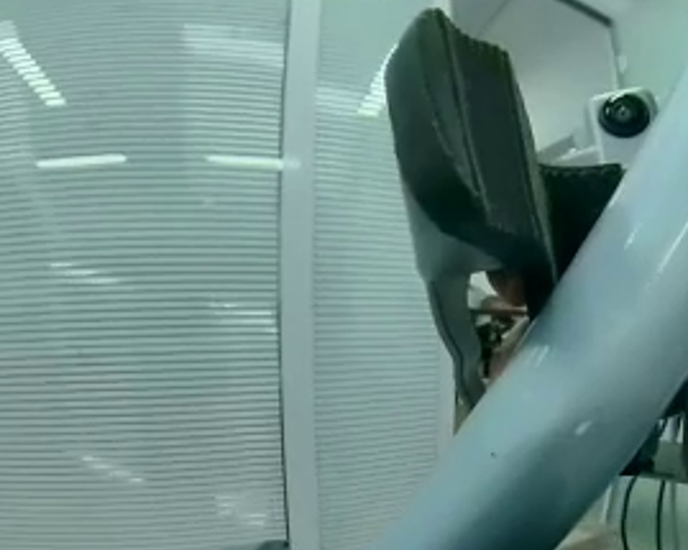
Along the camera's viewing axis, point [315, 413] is 1106 millimeters out.
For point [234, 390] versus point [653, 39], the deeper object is point [653, 39].
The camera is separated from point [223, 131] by 1121 millimeters.
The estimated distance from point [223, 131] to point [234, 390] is 754 millimeters.
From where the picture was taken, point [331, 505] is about 1085 millimeters away.
